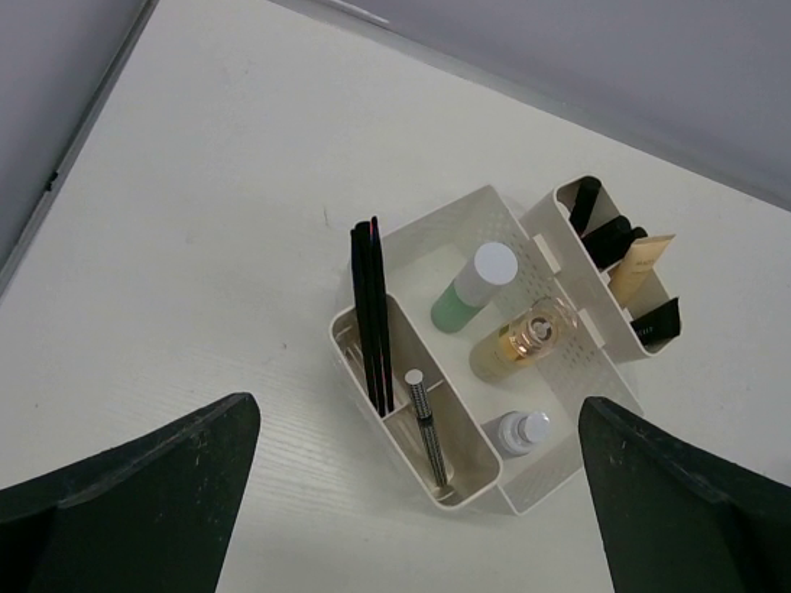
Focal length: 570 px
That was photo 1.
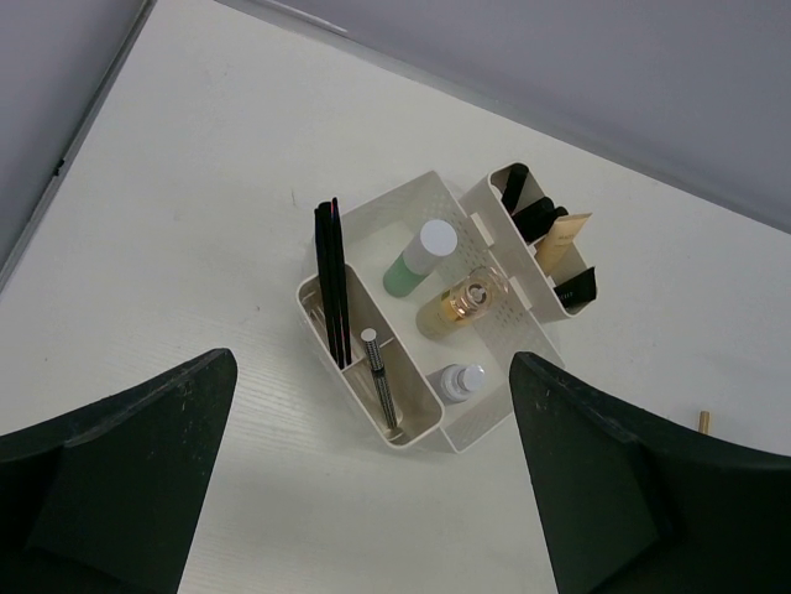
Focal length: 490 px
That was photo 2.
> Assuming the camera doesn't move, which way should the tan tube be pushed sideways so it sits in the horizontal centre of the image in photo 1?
Left.
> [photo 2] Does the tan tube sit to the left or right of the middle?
Right.
